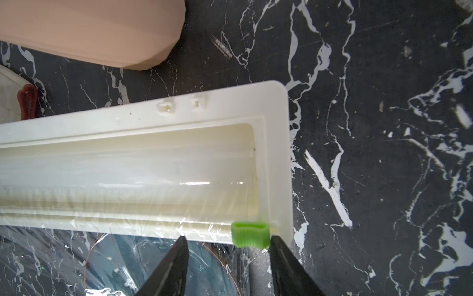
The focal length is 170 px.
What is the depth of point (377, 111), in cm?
14.6
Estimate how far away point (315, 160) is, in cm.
16.2
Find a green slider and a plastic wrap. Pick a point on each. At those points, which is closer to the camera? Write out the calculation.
Green slider: at (250, 233), depth ≈ 9.2 cm
Plastic wrap: at (53, 262), depth ≈ 27.0 cm
Comparison: 9.2 < 27.0
Closer: green slider
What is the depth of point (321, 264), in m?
0.172
